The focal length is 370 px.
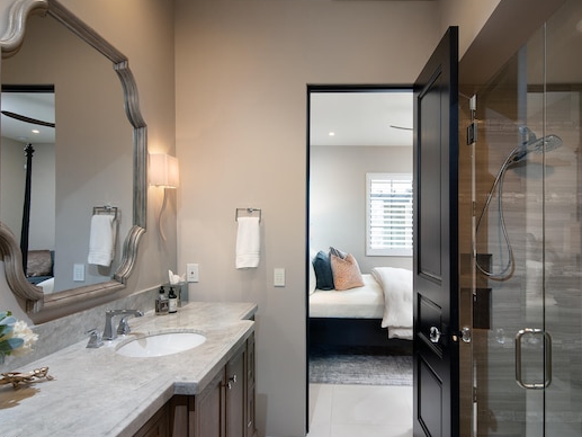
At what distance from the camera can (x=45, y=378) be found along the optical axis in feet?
3.88

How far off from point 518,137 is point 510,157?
0.11 metres

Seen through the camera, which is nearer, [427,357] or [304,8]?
[427,357]

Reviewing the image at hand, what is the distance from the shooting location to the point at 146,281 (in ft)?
7.04

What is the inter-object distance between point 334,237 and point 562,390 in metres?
4.43

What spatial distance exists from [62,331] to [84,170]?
69 centimetres

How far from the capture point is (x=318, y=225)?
6.15 m

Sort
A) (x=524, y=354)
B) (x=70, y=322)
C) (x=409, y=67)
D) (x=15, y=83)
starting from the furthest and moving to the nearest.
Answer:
(x=409, y=67) → (x=524, y=354) → (x=70, y=322) → (x=15, y=83)

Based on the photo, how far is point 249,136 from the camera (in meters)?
2.51

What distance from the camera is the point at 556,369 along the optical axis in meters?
1.77

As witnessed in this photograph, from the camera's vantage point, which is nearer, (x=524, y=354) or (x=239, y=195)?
(x=524, y=354)

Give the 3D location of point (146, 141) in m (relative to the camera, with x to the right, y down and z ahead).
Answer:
(-0.82, -0.44, 2.13)

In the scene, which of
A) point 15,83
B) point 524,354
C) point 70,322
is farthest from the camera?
point 524,354

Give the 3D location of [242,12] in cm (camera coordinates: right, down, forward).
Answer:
(-32, -139, 251)

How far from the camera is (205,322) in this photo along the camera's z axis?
1.94 meters

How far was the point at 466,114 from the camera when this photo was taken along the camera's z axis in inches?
87.3

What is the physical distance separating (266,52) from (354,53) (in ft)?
1.94

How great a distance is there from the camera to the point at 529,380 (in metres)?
1.86

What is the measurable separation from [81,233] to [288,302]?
4.36 feet

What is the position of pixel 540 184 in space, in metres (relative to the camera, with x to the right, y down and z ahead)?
(1.28, -0.18, 1.84)

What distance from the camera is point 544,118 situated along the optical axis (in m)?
1.81

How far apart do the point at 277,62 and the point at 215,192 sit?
972 millimetres
